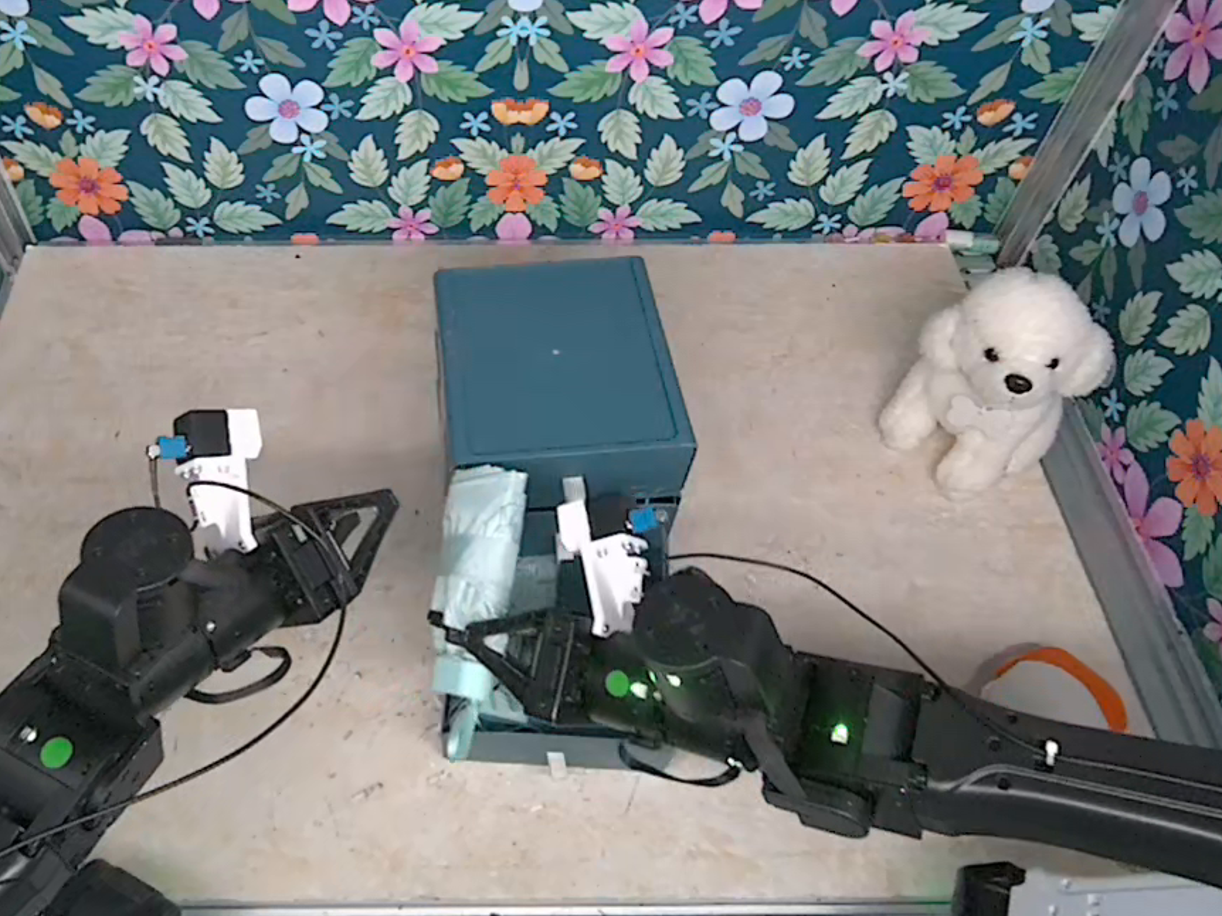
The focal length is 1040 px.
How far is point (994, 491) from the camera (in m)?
1.008
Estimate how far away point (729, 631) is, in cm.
53.9
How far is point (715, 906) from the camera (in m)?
0.804
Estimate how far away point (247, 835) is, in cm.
82.7
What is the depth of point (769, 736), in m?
0.549
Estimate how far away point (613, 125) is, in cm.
114.1
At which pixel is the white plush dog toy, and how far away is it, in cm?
(998, 370), 90.6 cm
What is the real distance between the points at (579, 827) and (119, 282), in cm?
76.5
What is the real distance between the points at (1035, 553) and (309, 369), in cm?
73.8
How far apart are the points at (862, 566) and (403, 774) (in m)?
0.466
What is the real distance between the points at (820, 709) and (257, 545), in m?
0.335
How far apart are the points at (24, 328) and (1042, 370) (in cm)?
102.6
